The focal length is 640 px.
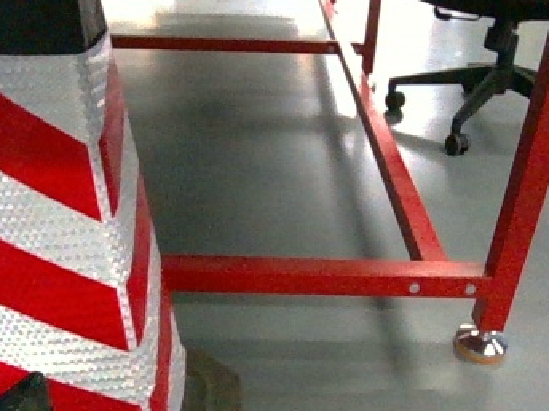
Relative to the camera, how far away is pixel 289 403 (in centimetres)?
86.1

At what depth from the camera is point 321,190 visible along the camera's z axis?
147.5 centimetres

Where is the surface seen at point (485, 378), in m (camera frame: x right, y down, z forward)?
(0.308, 0.253, 0.922)

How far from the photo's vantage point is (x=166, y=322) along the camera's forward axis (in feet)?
2.328

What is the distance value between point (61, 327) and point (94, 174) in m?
0.150

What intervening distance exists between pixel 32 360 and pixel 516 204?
0.614m

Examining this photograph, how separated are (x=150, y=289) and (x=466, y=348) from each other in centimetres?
52.8

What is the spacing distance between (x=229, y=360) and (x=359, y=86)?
950 mm

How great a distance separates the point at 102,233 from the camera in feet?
1.779

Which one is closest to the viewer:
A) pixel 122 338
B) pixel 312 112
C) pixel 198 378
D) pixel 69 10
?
pixel 69 10

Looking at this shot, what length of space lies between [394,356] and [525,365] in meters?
0.194

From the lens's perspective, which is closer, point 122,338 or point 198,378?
point 122,338

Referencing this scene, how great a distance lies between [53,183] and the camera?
0.523 meters

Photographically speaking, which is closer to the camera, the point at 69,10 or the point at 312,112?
the point at 69,10

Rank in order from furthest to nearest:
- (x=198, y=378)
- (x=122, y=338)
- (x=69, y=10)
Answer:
(x=198, y=378), (x=122, y=338), (x=69, y=10)

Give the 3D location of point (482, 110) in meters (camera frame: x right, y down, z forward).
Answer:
(0.640, -0.290, 2.006)

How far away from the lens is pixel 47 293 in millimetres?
556

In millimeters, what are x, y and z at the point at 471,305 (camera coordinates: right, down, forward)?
(333, 170, 1080)

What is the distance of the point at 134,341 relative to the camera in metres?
0.586

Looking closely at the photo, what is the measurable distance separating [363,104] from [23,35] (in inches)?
44.70

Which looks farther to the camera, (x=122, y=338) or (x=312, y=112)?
(x=312, y=112)

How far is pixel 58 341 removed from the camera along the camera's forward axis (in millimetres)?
573

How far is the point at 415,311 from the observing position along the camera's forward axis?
1.062 meters
